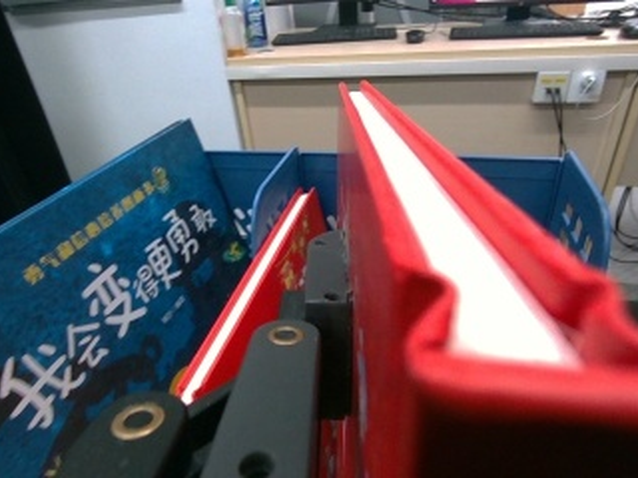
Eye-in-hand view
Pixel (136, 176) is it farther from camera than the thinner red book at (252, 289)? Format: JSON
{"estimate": true}
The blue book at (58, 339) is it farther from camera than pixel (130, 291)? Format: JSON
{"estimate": false}
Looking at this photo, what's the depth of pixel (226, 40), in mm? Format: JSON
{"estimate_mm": 1385}
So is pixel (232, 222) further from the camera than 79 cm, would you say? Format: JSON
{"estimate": false}
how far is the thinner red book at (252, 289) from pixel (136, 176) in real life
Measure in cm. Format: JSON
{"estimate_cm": 10.4}
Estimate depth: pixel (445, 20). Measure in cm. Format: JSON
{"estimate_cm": 160.5}
